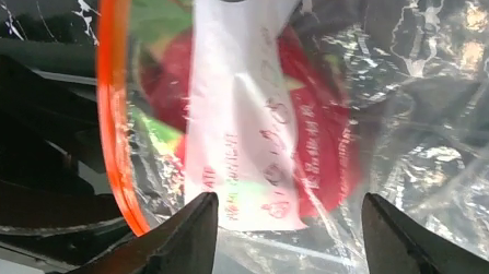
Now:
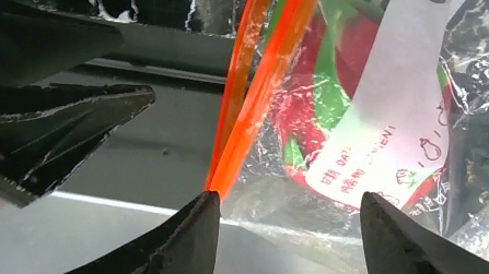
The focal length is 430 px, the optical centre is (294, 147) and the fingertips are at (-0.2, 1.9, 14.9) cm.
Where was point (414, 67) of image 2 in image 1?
[230, 71]
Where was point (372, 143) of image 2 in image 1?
[225, 156]
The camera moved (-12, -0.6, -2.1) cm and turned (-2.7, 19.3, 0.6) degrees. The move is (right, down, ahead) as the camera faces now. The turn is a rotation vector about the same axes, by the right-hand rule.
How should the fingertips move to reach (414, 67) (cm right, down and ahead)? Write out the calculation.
In image 1: (230, 71)
Lens distortion: small
Corrected for the turn = (230, 71) rotated by (2.7, -19.3, -0.6) degrees = (65, 41)
Shift in x = 65 - 414 = -349 px
Pixels from centre = 65 - 294 = -229 px
Depth = (focal length * move right - pixels from centre * move ahead) / shift = (430 * (-12) - (-229) * (-2.1)) / (-349) = (-5160 - 480.9) / (-349) = -5640.9 / (-349) = 16.2 cm
Right of the camera = (x - centre x) * depth / focal length = (414 - 294) * 16.2 / 430 = 4.5 cm
Down from the camera = (y - centre y) * depth / focal length = (67 - 147) * 16.2 / 430 = -3.0 cm
Offset = (right, down, depth) - fingertips = (4.5, -3.0, 16.2) - (-0.2, 1.9, 14.9) = (4.7, -4.9, 1.3) cm
Is that point where the fingertips would close? no
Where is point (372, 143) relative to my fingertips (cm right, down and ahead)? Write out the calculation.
In image 1: (225, 156)
Lens distortion: small
Corrected for the turn = (225, 156) rotated by (2.7, -19.3, -0.6) degrees = (61, 137)
Shift in x = 61 - 372 = -311 px
Pixels from centre = 61 - 294 = -233 px
Depth = (focal length * move right - pixels from centre * move ahead) / shift = (430 * (-12) - (-233) * (-2.1)) / (-311) = (-5160 - 489.3) / (-311) = -5649.3 / (-311) = 18.2 cm
Right of the camera = (x - centre x) * depth / focal length = (372 - 294) * 18.2 / 430 = 3.3 cm
Down from the camera = (y - centre y) * depth / focal length = (143 - 147) * 18.2 / 430 = -0.2 cm
Offset = (right, down, depth) - fingertips = (3.3, -0.2, 18.2) - (-0.2, 1.9, 14.9) = (3.5, -2.1, 3.3) cm
Is that point where the fingertips would close? no
